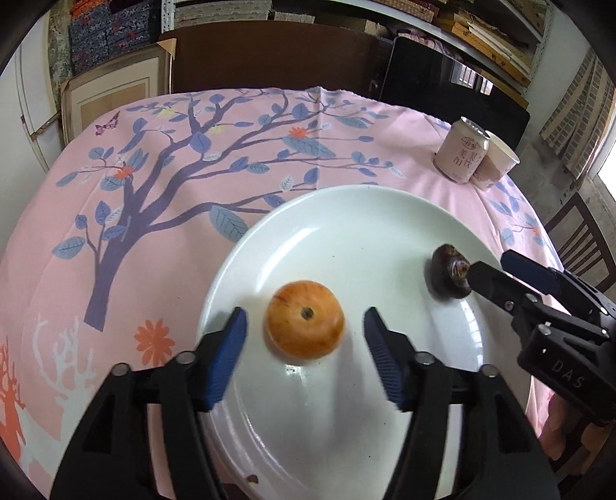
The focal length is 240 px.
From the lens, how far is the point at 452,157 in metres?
0.272

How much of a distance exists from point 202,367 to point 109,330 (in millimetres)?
117

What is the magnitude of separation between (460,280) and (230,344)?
0.554 feet

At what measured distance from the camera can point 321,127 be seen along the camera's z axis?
0.293 m

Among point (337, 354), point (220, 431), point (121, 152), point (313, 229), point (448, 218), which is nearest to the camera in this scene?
point (220, 431)

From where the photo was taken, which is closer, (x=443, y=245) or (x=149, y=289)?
(x=149, y=289)

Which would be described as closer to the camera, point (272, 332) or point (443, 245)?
point (272, 332)

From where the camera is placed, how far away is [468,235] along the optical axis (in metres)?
0.183

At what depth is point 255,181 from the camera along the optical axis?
222mm

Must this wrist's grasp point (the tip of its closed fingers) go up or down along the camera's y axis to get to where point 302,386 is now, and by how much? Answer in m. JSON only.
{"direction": "down", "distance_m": 0.044}

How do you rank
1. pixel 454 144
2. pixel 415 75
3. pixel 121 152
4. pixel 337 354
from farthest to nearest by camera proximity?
pixel 415 75
pixel 454 144
pixel 121 152
pixel 337 354

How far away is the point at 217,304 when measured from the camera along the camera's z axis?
114 mm

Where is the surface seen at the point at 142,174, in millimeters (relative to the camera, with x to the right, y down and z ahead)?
(-179, -88, 207)

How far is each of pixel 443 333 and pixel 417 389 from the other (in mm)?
118

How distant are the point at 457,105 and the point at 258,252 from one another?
1.220m

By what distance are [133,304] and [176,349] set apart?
50 millimetres

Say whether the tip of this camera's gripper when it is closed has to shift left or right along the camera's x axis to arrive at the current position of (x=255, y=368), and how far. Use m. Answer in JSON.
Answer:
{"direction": "left", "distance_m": 0.028}

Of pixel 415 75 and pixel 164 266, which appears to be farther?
pixel 415 75

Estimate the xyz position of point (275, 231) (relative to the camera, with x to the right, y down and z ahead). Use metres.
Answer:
(-0.018, -0.014, 0.149)

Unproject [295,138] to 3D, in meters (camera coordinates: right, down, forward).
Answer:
(-0.011, -0.146, 0.275)

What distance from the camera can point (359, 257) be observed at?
0.579 ft

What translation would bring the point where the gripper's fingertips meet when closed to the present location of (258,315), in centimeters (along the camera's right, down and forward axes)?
(-2.7, 0.2, 0.5)

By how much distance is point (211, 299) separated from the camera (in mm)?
113

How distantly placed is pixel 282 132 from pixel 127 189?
0.665 ft

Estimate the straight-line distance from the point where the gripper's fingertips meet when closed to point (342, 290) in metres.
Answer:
0.042

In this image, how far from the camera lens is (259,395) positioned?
0.115m

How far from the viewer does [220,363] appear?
7.7 cm
